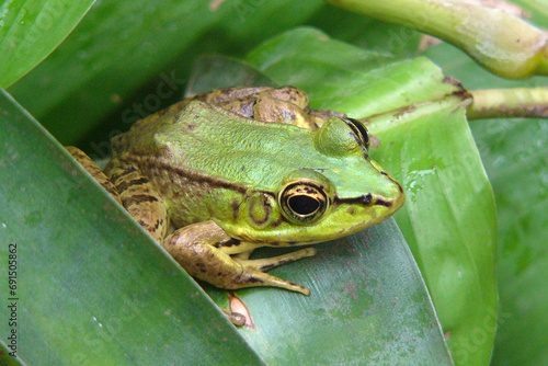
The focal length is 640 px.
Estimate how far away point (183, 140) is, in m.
0.131
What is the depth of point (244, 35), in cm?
15.6
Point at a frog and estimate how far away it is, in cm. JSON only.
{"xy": [246, 182], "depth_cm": 12.4}
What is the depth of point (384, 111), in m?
0.136
